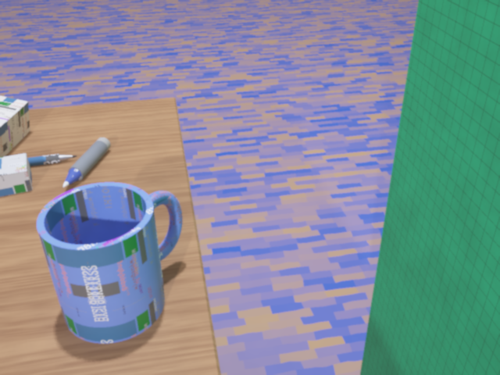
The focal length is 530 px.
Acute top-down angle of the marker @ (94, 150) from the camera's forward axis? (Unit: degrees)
Roughly 13 degrees

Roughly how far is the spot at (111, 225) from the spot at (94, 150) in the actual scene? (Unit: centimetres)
Roughly 18.5 cm

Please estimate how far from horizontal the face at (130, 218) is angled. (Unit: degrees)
Roughly 90 degrees

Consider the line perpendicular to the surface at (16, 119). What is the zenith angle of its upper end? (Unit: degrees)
Roughly 79 degrees

